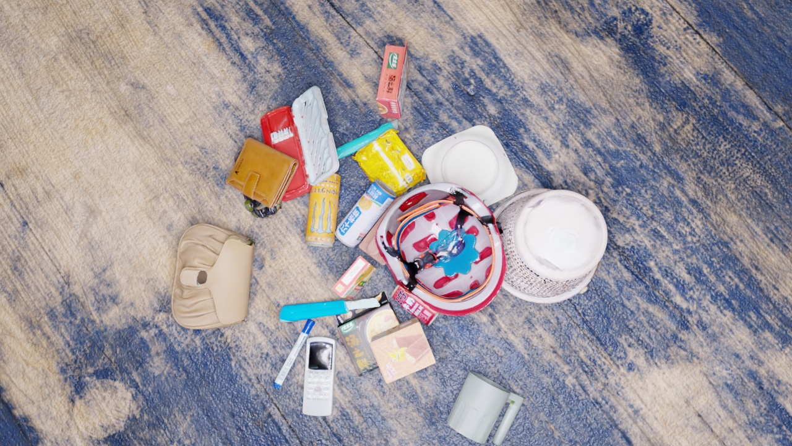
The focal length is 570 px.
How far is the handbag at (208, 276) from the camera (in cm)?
110.4
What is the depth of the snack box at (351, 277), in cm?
105.5
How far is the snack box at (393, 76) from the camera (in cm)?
111.9
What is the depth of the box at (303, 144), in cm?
112.5
